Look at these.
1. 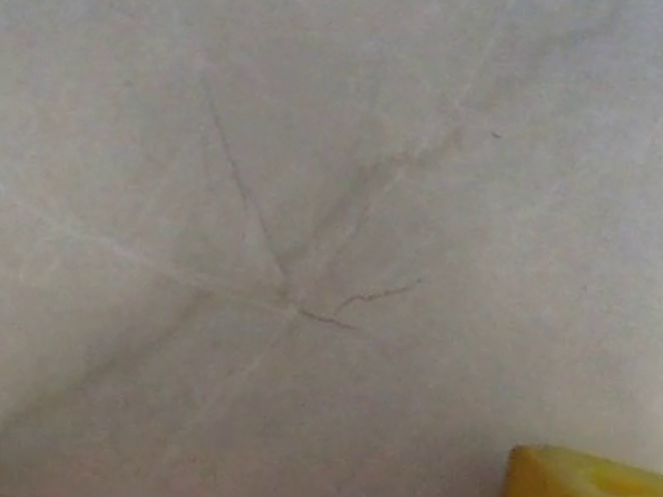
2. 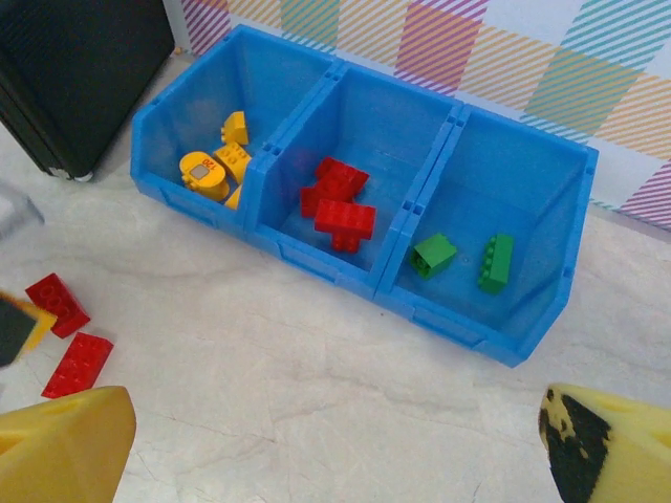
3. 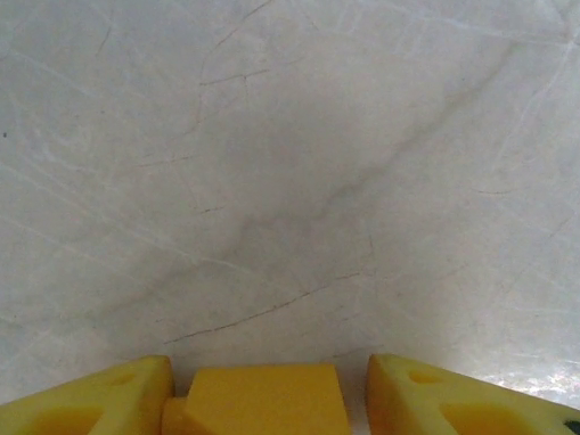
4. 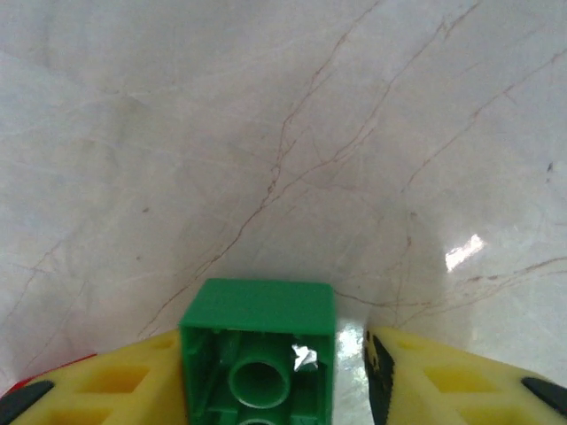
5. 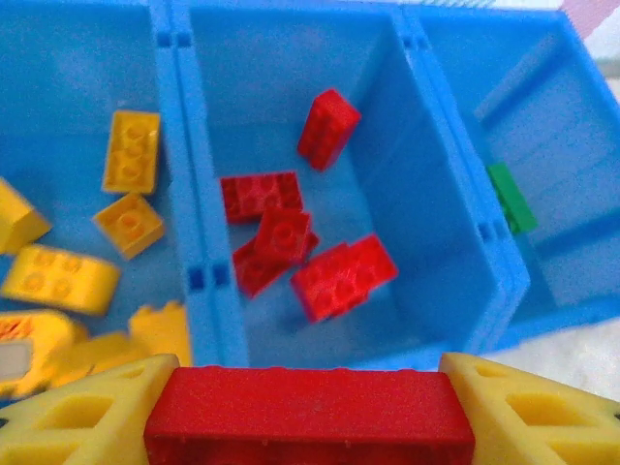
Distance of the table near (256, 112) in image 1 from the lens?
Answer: About 9.0 centimetres.
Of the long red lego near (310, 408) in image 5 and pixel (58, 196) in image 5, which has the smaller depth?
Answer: The long red lego near (310, 408) in image 5.
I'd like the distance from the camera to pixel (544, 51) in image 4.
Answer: About 7.1 centimetres.
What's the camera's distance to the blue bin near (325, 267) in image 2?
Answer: About 42.7 centimetres.
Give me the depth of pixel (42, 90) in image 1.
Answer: About 8.7 centimetres.
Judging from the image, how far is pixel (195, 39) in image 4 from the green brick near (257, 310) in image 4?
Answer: About 6.1 centimetres.
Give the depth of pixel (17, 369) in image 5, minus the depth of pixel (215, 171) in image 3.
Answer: 11.1 centimetres.
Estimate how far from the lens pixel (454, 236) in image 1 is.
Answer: About 9.4 centimetres.
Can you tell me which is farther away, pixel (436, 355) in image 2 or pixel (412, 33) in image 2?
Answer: Pixel (412, 33) in image 2.
